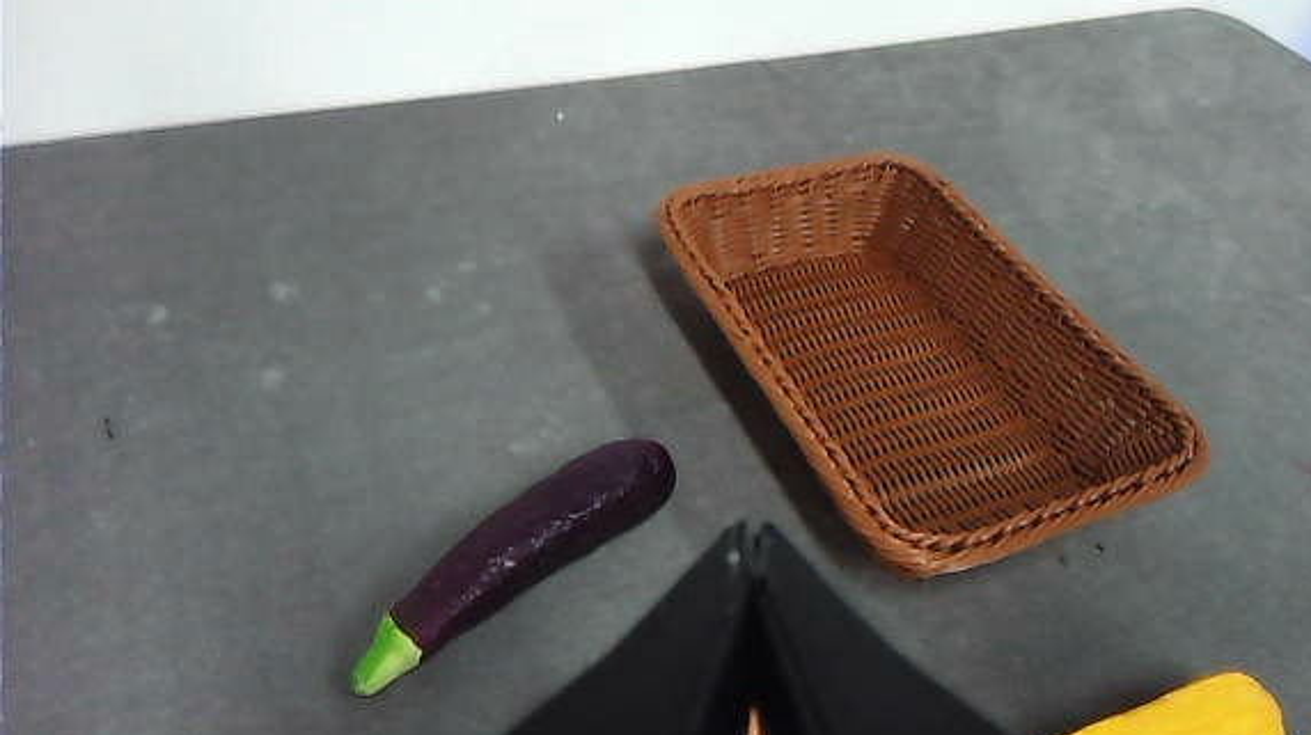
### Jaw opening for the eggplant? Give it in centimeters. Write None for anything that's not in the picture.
It's about 3.5 cm across.

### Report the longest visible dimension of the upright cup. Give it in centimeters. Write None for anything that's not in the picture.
None

